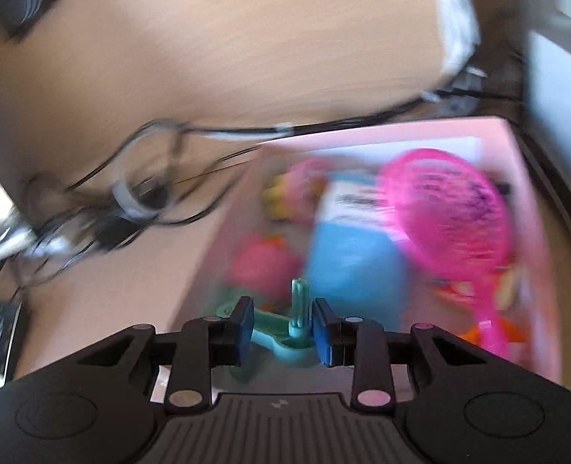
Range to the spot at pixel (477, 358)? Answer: 7 centimeters.
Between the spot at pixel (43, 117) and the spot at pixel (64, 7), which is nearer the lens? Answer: It looks like the spot at pixel (64, 7) is nearer.
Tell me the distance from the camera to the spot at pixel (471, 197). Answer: About 17 centimeters from the camera.
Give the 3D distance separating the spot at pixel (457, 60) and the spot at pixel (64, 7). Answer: Straight line: 40 centimeters.
